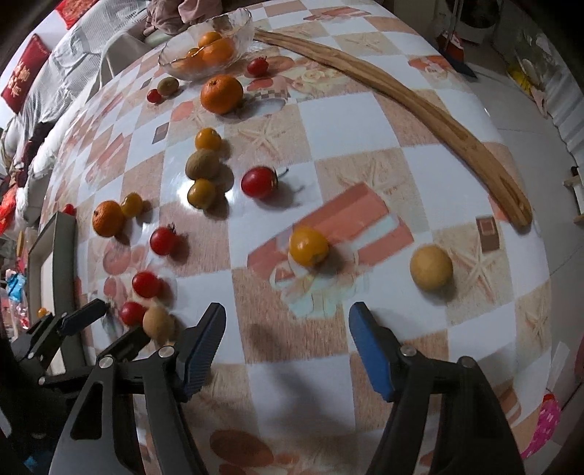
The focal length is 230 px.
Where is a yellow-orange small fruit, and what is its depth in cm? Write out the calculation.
Location: (308, 246)
Edges: (292, 233), (323, 260)
Size in pixels = sqrt((323 - 292)^2 + (260 - 233)^2) = 41 px
Actual size ≈ 2.3 cm
Depth = focal length * actual size / size in pixels = 230 * 2.3 / 41 = 12.9 cm
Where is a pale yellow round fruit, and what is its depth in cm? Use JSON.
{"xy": [431, 267], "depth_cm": 9.9}
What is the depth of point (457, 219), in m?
0.117
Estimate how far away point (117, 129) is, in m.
0.221
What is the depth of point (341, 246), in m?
0.132
